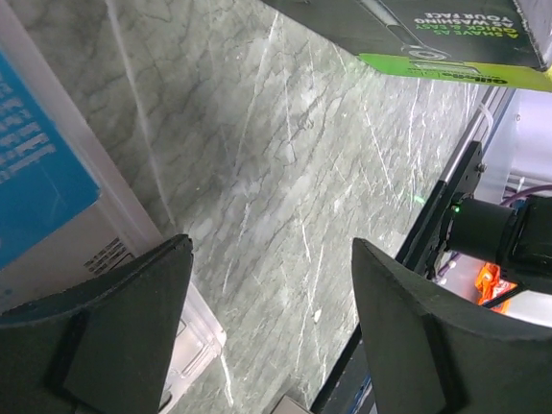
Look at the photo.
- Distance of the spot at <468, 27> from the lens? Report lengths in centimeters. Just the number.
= 12.7
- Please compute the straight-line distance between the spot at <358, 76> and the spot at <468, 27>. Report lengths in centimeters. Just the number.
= 10.0
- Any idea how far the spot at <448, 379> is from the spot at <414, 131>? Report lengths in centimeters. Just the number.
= 27.6
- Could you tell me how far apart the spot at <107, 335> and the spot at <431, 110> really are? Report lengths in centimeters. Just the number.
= 31.7
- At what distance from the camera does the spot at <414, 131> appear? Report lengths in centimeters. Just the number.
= 30.6
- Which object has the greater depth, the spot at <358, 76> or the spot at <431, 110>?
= spot at <431, 110>
